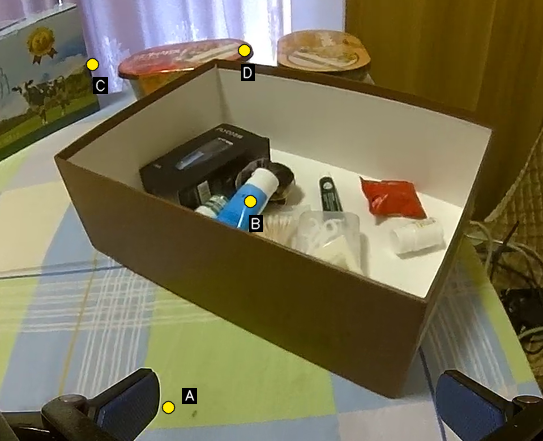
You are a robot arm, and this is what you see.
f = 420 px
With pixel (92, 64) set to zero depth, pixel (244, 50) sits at -85 centimetres.
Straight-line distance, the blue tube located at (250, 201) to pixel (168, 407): 20 centimetres.
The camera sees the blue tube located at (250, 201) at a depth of 40 centimetres.
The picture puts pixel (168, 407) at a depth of 29 centimetres.
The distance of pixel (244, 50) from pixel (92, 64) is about 112 centimetres.
